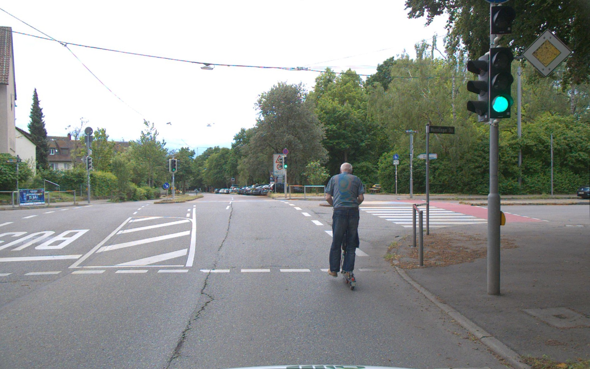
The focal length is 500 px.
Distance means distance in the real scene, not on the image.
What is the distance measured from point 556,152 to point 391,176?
41.7 feet

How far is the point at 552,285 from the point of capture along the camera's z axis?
271 inches

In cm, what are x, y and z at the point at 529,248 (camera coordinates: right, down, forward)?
(494, 138, 1067)

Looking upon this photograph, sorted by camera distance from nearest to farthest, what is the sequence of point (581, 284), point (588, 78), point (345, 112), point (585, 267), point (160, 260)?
point (581, 284), point (585, 267), point (160, 260), point (588, 78), point (345, 112)

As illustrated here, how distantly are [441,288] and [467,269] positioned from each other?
1628mm

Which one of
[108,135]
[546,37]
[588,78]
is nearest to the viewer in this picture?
[546,37]

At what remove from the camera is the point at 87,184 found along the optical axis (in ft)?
142

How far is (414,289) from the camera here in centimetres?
715

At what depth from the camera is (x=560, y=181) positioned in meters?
37.0

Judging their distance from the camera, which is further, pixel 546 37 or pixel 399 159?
pixel 399 159

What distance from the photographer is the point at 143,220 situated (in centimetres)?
1793

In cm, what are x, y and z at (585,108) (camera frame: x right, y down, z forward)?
(2597, -635, 4503)

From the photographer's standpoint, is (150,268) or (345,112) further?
(345,112)

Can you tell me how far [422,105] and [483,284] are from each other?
3156 centimetres

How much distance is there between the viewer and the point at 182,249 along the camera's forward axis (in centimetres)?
1092

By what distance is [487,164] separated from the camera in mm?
36395

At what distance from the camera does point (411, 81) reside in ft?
136

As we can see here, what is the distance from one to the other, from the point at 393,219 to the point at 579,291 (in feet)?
40.1

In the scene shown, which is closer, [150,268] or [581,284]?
[581,284]

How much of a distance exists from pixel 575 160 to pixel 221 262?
131 ft

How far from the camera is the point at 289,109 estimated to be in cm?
4638

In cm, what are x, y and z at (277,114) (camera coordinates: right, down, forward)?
(-204, -596, 4633)

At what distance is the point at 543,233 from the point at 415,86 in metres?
29.3
